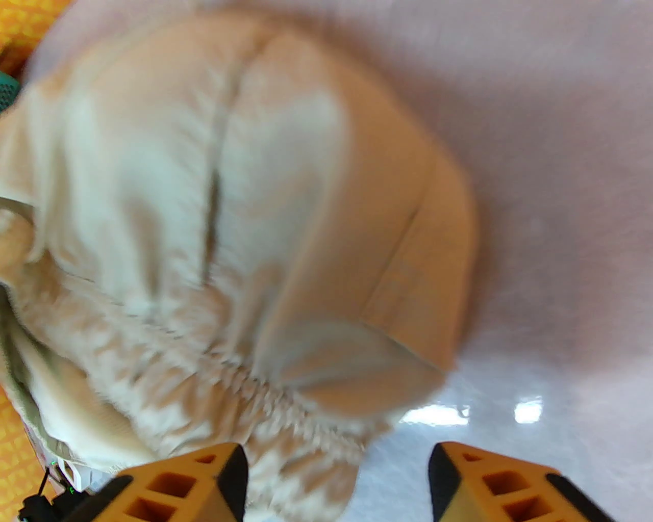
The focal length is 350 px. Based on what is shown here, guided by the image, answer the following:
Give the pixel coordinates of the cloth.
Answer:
(229,229)

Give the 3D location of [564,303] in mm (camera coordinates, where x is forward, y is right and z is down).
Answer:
(102, 87, 9)

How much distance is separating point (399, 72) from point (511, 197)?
0.063 meters

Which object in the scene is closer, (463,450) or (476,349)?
(463,450)

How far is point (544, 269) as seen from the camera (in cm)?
10.4

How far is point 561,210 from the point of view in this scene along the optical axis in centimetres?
9.9

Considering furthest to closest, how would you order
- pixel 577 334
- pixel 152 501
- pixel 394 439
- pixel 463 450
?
pixel 394 439 > pixel 577 334 > pixel 463 450 > pixel 152 501

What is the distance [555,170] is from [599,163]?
0.022m

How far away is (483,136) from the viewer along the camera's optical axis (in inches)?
4.17

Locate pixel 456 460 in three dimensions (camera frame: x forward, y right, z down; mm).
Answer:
(74, 33, 47)

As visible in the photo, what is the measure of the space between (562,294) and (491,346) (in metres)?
0.034

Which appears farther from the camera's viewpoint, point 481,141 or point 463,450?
point 481,141

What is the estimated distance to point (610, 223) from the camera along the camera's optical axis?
0.300ft

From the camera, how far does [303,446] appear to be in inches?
4.37

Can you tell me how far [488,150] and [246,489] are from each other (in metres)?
0.137

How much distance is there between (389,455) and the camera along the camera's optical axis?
5.24 inches

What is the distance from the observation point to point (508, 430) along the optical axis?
113mm

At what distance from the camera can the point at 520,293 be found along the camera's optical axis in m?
0.108
